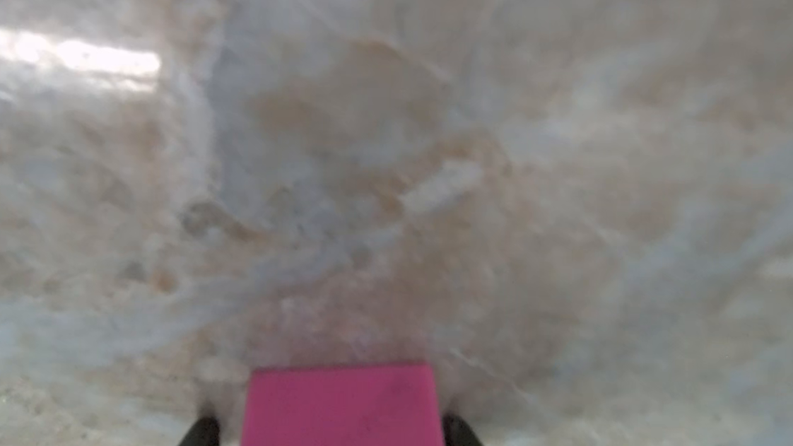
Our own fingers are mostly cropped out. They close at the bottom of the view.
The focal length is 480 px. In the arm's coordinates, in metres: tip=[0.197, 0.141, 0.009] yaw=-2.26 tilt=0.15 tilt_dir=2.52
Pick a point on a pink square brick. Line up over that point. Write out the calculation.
Pink square brick: at (341, 432)
Where the gripper would land: (341, 444)
Error right in the picture ≈ -0.001 m
Error up in the picture ≈ 0.020 m
Picture right, in the arm's axes = (cos(yaw), sin(yaw)) = (cos(-2.26), sin(-2.26)) = (-0.636, -0.772)
Picture up, in the arm's axes = (-sin(yaw), cos(yaw)) = (0.772, -0.636)
Move = error right · picture right + error up · picture up = -0.001 · (-0.636, -0.772) + 0.020 · (0.772, -0.636) = (0.016, -0.012) m
New position = tip + move = (0.197, 0.141) + (0.016, -0.012) = (0.213, 0.129) m
Distance to move = √(0.016² + (-0.012)²) = 0.02000 m
Lined up to begin with (within 0.02 m)? 0.02000 ≥ 0.02, so no
